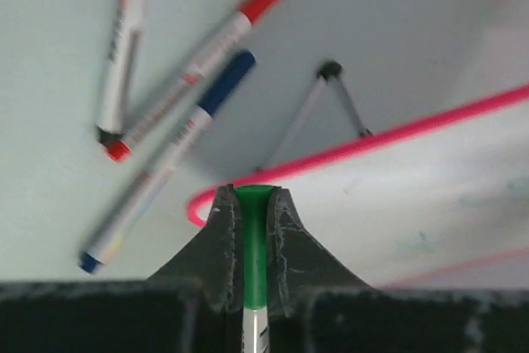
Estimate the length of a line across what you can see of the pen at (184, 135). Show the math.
Physical span ≈ 14.1 cm
Edges: (85, 271), (247, 50)
Span in pixels = √((247 − 85)² + (271 − 50)²) = 274 px
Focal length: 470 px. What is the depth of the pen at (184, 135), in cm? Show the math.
Distance = focal length × physical span ÷ span in pixels = 470 × 14.1 ÷ 274 = 24.2 cm
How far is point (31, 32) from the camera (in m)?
0.168
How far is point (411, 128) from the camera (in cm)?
20.8
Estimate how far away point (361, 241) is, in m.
0.361
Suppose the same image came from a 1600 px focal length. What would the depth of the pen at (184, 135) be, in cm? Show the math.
Distance = focal length × physical span ÷ span in pixels = 1600 × 14.1 ÷ 274 = 82.3 cm
